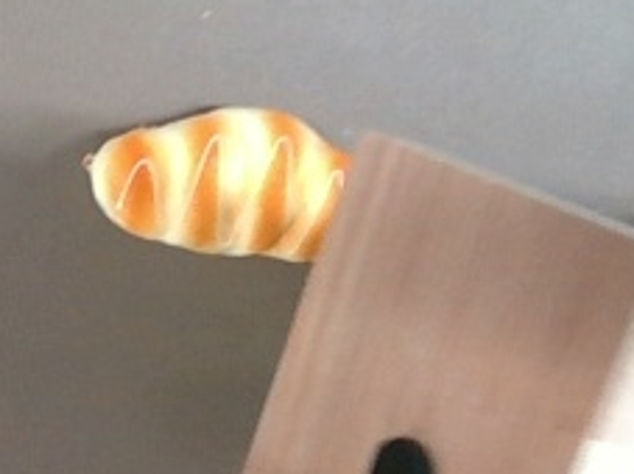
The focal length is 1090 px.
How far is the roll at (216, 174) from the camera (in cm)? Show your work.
Real span ≈ 5.9 cm
Opposite edges: (210, 255), (221, 110)
Span in pixels = √((221 − 210)² + (255 − 110)²) = 145 px
Distance from the camera = focal length × real span / span in pixels = 1090 × 5.9 / 145 = 44.4 cm
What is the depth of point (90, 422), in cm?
48.8
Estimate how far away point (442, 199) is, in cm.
23.0
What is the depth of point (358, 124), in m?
0.479
